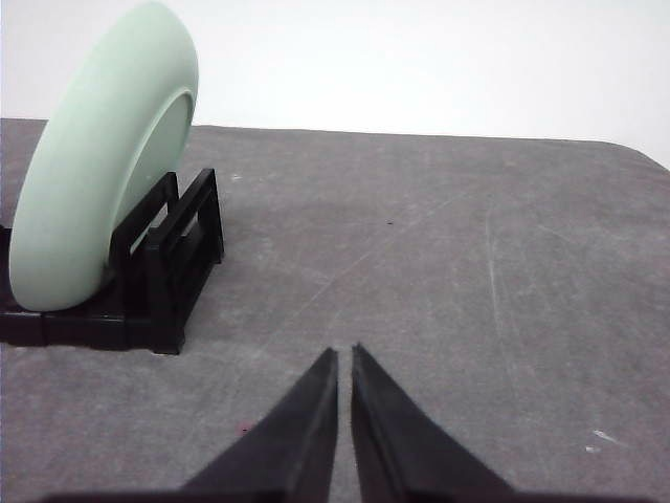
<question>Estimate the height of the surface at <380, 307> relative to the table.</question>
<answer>0.0 in.</answer>
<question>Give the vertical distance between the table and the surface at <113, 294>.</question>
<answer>1.4 in.</answer>
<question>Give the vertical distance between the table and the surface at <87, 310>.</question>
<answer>1.0 in.</answer>
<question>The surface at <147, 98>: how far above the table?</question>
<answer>5.9 in.</answer>
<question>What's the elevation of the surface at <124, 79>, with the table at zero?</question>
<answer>6.4 in.</answer>
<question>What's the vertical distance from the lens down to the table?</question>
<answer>8.4 in.</answer>
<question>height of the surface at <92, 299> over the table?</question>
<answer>1.2 in.</answer>
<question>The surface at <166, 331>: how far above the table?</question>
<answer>0.6 in.</answer>
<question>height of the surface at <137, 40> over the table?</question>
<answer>6.9 in.</answer>
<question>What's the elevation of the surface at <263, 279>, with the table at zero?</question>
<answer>0.0 in.</answer>
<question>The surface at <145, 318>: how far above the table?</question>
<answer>0.8 in.</answer>
